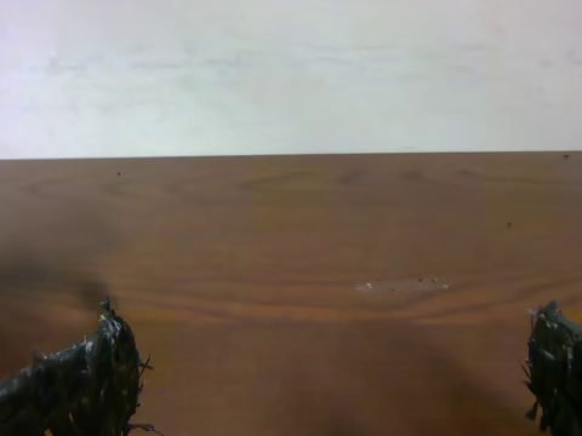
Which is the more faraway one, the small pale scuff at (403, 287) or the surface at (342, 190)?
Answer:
the surface at (342, 190)
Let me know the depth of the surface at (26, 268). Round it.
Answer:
43 cm
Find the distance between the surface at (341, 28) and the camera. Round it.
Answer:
51 cm
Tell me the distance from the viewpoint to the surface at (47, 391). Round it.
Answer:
7 cm
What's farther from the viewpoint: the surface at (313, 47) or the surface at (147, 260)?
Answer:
the surface at (313, 47)
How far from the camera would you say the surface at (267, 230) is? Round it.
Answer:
45 cm
